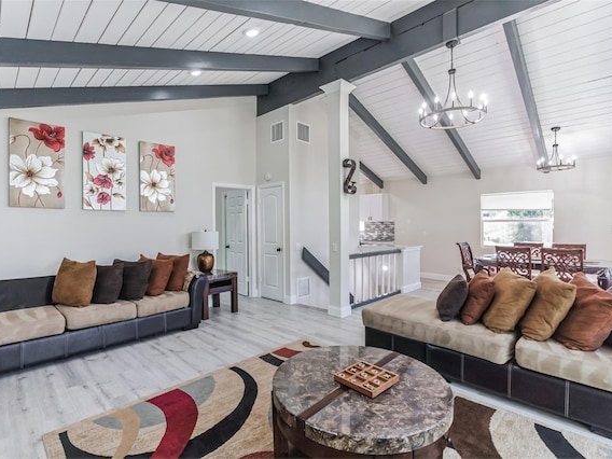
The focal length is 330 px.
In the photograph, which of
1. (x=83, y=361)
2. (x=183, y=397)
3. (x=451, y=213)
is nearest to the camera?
(x=183, y=397)

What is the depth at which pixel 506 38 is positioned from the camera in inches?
168

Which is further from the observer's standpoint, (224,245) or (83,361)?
(224,245)

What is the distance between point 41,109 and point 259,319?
12.7 feet

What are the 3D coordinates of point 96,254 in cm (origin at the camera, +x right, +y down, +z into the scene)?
(-286, 35, 452)

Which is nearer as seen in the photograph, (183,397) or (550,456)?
(550,456)

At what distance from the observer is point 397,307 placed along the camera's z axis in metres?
3.34

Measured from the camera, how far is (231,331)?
4266mm

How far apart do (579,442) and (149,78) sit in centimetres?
543

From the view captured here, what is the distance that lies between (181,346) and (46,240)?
2205mm

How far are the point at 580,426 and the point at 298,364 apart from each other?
197cm

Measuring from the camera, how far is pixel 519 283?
8.78 feet

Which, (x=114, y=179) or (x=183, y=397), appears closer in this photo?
(x=183, y=397)

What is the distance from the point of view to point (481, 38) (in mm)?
4469

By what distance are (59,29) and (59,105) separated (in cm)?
156

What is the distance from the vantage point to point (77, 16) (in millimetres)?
2617

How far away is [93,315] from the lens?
3.51m

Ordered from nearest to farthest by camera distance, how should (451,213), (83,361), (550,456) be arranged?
(550,456) → (83,361) → (451,213)

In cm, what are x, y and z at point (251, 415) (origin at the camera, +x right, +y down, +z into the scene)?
(-39, 132, 236)

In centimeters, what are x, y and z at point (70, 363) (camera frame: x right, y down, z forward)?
(-235, 134, 331)

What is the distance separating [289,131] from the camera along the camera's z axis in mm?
5788

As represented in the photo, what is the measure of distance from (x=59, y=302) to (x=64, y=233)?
0.99m

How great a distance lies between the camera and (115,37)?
3.09 meters
